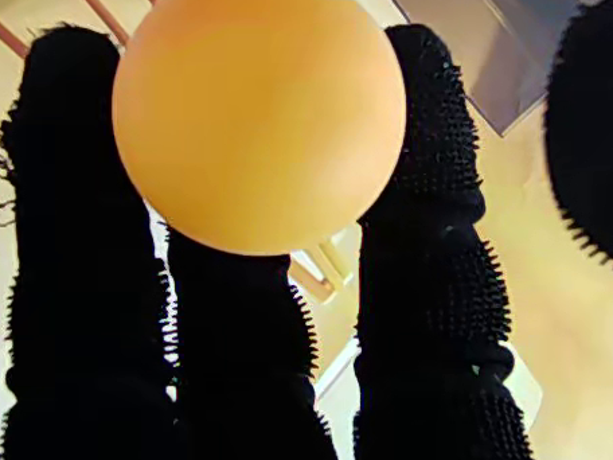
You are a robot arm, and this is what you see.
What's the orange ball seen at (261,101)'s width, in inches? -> ~1.4 in
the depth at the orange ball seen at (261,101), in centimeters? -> ~8.4 cm
